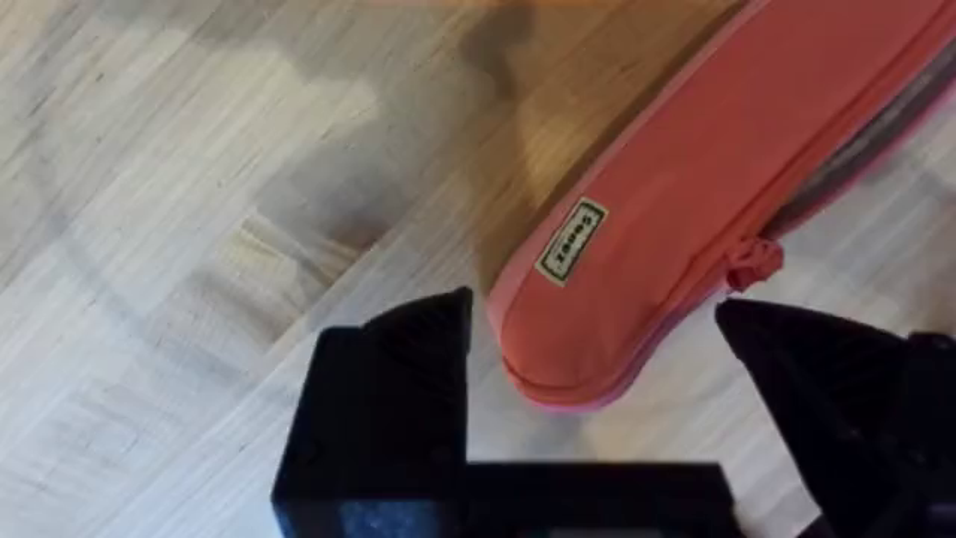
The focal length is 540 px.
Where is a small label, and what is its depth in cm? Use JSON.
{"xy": [559, 259], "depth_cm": 22.4}
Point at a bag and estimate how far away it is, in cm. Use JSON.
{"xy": [649, 262], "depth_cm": 19.2}
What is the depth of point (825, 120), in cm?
17.4
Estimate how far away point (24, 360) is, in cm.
22.7
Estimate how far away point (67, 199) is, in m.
0.213
